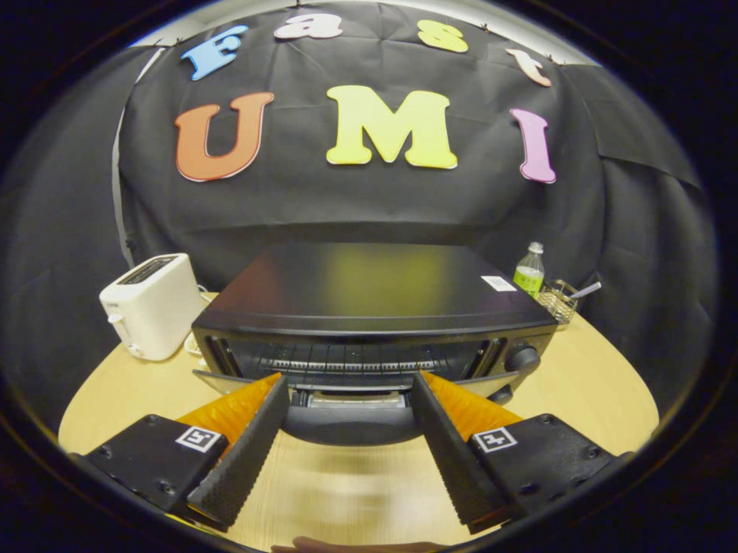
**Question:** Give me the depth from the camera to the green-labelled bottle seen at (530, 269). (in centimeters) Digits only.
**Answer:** 41.3

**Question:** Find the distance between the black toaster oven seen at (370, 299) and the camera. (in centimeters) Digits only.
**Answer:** 22.5

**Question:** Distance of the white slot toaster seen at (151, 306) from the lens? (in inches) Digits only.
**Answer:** 11.7

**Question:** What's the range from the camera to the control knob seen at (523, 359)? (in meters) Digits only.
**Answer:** 0.186

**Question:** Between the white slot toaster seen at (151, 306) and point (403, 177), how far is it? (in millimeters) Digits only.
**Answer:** 633

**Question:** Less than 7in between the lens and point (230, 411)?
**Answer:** Yep

